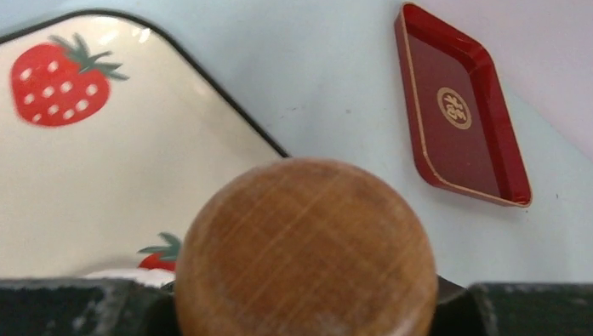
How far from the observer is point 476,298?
0.136 feet

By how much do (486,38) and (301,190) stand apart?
0.525 meters

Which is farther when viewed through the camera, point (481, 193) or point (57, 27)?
point (481, 193)

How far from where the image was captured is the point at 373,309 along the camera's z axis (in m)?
0.060

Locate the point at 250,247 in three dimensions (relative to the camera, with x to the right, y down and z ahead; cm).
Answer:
(-0.8, 1.5, 6.7)

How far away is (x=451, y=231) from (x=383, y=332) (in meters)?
0.305

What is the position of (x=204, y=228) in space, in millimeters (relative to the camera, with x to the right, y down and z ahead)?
(-18, 12, 73)

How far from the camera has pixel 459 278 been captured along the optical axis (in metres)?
0.312

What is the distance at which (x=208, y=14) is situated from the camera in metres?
0.299

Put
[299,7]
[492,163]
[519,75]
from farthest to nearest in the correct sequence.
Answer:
[519,75] → [492,163] → [299,7]

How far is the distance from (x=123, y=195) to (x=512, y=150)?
1.353 ft

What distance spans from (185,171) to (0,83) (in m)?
0.104

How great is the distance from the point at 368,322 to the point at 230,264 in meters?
0.026

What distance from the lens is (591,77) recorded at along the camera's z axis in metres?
0.476

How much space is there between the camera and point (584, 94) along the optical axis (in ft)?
1.631

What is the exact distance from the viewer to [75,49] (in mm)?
226

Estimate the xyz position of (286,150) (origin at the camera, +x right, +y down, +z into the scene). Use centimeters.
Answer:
(-0.7, -1.3, 27.9)

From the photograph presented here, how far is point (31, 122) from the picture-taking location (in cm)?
20.3

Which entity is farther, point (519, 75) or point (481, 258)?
point (519, 75)

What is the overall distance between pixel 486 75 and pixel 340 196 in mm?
487

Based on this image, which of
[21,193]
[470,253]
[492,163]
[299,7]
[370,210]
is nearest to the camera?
[370,210]

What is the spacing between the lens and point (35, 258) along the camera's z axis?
0.178 meters

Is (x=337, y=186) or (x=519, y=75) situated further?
(x=519, y=75)
